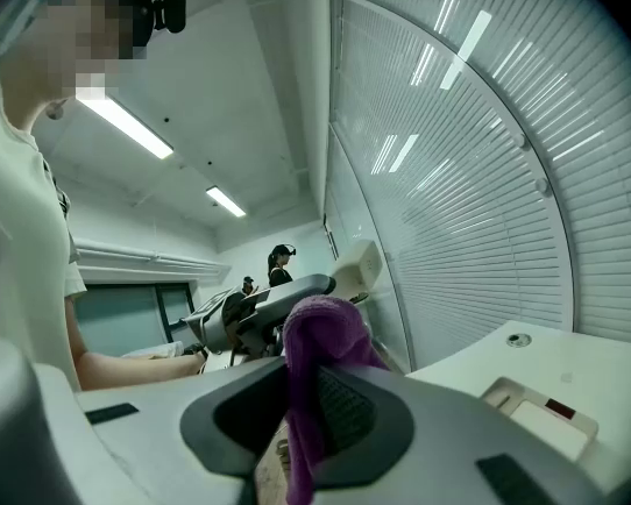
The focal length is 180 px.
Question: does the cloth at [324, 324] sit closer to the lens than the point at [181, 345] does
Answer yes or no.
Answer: yes

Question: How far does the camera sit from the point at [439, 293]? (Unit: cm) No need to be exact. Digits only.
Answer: 76

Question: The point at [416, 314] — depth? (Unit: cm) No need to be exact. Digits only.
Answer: 103

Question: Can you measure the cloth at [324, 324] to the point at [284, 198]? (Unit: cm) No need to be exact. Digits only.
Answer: 500

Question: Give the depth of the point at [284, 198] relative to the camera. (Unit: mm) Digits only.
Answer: 4767

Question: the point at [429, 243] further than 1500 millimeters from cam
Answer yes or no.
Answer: no

